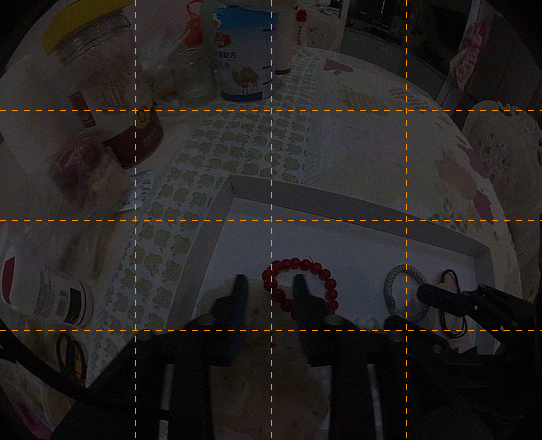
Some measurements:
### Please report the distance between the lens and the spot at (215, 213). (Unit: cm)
Looks like 17.5 cm.

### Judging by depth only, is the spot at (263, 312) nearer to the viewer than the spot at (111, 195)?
Yes

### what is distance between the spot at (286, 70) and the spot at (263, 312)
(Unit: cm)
Looks like 47.3 cm.

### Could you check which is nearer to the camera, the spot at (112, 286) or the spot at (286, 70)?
The spot at (112, 286) sits closer.

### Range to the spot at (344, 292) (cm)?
Its depth is about 16.7 cm.

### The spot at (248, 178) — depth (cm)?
I'd estimate 18.4 cm.

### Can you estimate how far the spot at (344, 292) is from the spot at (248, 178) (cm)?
They're about 13.2 cm apart.

